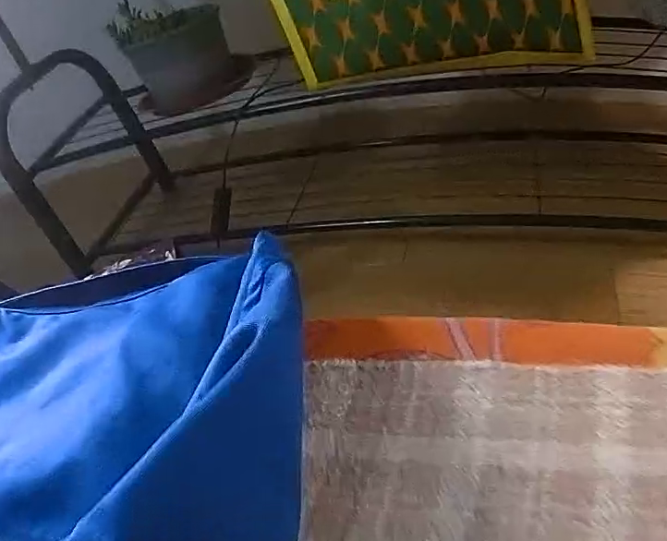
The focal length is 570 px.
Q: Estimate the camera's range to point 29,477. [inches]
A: 6.5
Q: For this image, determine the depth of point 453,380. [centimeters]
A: 17.7
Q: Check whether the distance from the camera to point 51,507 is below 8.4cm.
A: no
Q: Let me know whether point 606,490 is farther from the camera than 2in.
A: yes
